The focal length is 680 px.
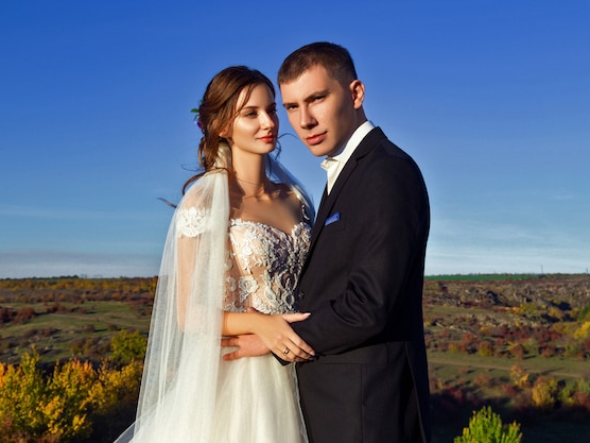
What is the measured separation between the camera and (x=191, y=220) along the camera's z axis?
360cm

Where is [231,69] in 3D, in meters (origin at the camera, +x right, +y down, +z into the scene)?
(-0.36, -0.87, 3.87)

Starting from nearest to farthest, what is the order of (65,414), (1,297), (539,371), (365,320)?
(365,320) < (65,414) < (539,371) < (1,297)

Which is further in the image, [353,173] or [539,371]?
[539,371]

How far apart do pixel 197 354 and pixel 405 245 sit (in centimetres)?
128

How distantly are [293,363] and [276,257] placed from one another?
23.6 inches

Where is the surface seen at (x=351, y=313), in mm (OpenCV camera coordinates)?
(229, 372, 2737)

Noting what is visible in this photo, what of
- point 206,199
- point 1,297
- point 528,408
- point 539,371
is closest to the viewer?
point 206,199

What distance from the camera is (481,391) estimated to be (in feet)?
52.6

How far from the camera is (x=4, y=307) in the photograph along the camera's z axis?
21847 millimetres

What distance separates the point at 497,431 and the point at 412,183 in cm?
623

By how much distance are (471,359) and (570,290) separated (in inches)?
542

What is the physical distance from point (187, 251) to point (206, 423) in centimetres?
88

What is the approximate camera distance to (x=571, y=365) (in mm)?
18301

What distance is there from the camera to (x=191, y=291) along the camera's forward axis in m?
3.52

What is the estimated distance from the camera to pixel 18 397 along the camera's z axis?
382 inches

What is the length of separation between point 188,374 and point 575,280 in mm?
35407

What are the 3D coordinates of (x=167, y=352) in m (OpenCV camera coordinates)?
(-0.69, 0.70, 3.64)

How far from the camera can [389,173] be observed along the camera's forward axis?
2879 millimetres

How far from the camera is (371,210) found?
282 cm

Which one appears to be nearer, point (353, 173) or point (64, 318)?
point (353, 173)

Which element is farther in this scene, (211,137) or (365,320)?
(211,137)

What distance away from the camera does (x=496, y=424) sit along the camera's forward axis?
8332 mm
